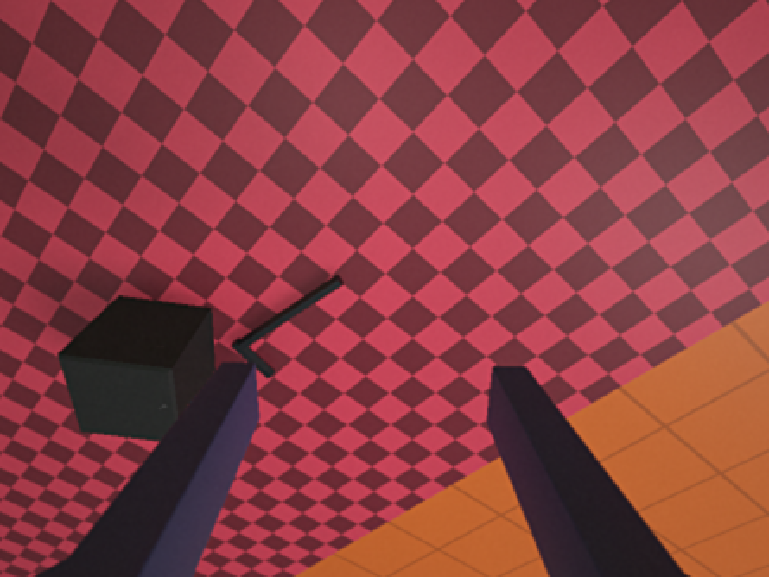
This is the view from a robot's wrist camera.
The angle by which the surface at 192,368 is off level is 90°.
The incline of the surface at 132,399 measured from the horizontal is 0°.
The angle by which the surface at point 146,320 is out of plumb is 0°.
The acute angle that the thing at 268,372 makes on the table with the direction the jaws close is 37°.
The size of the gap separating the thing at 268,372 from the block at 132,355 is 0.7 centimeters.
